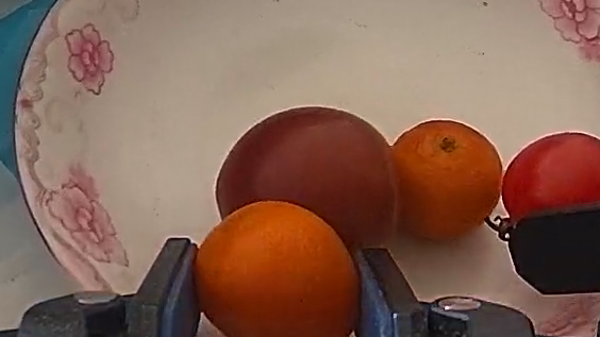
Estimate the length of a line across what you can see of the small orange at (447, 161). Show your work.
True size ≈ 3.0 cm
Endpoints: (443, 119), (455, 239)
Size in pixels = sqrt((455 - 443)^2 + (239 - 119)^2) = 121 px
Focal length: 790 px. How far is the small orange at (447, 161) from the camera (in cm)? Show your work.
Distance = focal length * true size / size in pixels = 790 * 3.0 / 121 = 19.6 cm
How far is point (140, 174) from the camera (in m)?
0.20
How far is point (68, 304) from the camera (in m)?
0.10
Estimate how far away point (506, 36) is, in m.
0.24
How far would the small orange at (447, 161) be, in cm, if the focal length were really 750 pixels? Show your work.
Distance = focal length * true size / size in pixels = 750 * 3.0 / 121 = 18.6 cm
